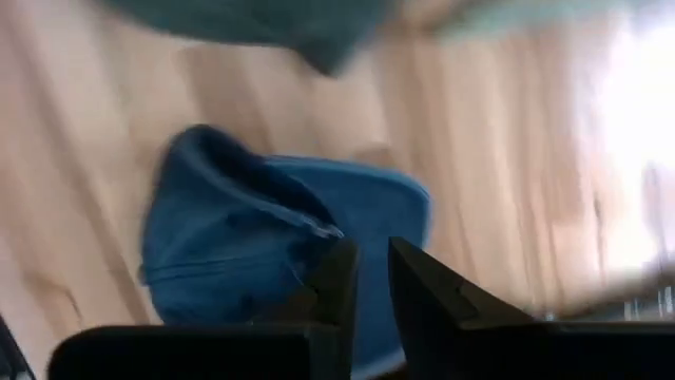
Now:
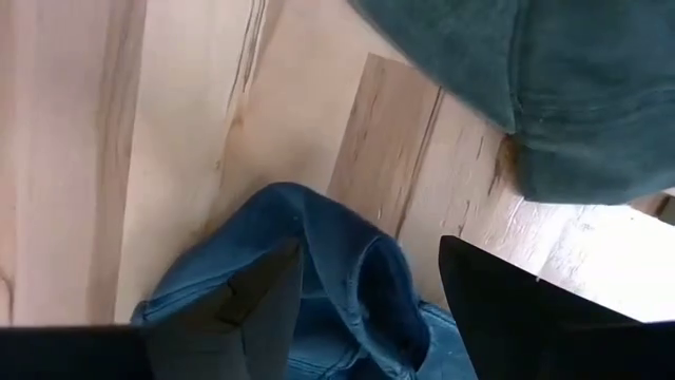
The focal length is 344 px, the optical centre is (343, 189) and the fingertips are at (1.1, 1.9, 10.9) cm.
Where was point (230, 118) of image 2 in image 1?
[127, 133]
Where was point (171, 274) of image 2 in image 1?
[147, 238]
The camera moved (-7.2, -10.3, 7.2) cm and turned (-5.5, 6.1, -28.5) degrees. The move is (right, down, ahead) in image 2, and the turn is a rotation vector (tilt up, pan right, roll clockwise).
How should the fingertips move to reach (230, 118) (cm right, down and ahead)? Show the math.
In image 1: (127, 133)
Lens distortion: small
Corrected for the turn = (127, 133) rotated by (5.5, -6.1, 28.5) degrees = (133, -23)
Shift in y = -23 - 118 = -141 px
Pixels from centre = -23 - 189 = -212 px
Depth = (focal length * move down - pixels from centre * move ahead) / shift = (344 * (-10.3) - (-212) * 7.2) / (-141) = (-3543.2 - (-1526.4)) / (-141) = -2016.8 / (-141) = 14.3 cm
Right of the camera = (x - centre x) * depth / focal length = (230 - 343) * 14.3 / 344 = -4.7 cm
Down from the camera = (y - centre y) * depth / focal length = (118 - 189) * 14.3 / 344 = -3.0 cm
From the fingertips = (right, down, depth) - fingertips = (-4.7, -3.0, 14.3) - (1.1, 1.9, 10.9) = (-5.8, -4.9, 3.4) cm
Would the fingertips close on that exact spot? no
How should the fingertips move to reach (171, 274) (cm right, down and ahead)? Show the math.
In image 1: (147, 238)
Lens distortion: small
Corrected for the turn = (147, 238) rotated by (5.5, -6.1, 28.5) degrees = (104, 92)
Shift in y = 92 - 274 = -182 px
Pixels from centre = 92 - 189 = -97 px
Depth = (focal length * move down - pixels from centre * move ahead) / shift = (344 * (-10.3) - (-97) * 7.2) / (-182) = (-3543.2 - (-698.4)) / (-182) = -2844.8 / (-182) = 15.6 cm
Right of the camera = (x - centre x) * depth / focal length = (171 - 343) * 15.6 / 344 = -7.8 cm
Down from the camera = (y - centre y) * depth / focal length = (274 - 189) * 15.6 / 344 = 3.9 cm
From the fingertips = (right, down, depth) - fingertips = (-7.8, 3.9, 15.6) - (1.1, 1.9, 10.9) = (-8.9, 2.0, 4.7) cm
Would the fingertips close on that exact spot? no
